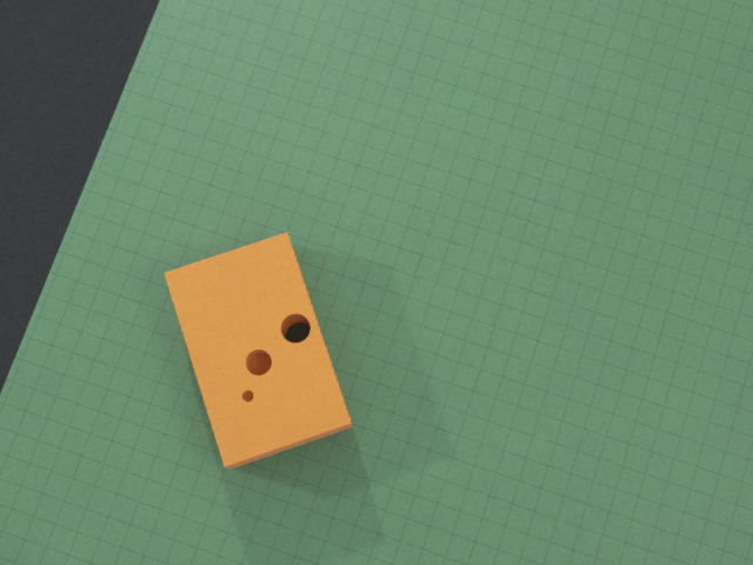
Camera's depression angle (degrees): 79
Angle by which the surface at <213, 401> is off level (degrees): 0
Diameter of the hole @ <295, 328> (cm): 2
